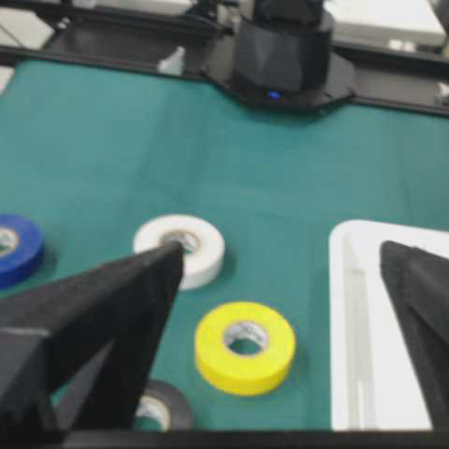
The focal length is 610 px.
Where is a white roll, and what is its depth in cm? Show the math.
Position in the image: (202, 266)
Edges: (151, 220), (217, 274)
Apparent size = sqrt((217 - 151)^2 + (274 - 220)^2) = 85 px
Physical size ≈ 7.5 cm
Depth = focal length * physical size / apparent size = 610 * 7.5 / 85 = 53.8 cm
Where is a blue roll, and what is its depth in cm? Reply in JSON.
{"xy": [23, 262], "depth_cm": 47.8}
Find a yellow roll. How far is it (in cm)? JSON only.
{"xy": [244, 369], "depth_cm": 43.7}
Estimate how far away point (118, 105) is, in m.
0.70
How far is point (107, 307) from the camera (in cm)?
10.7
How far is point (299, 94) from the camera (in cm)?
74.7
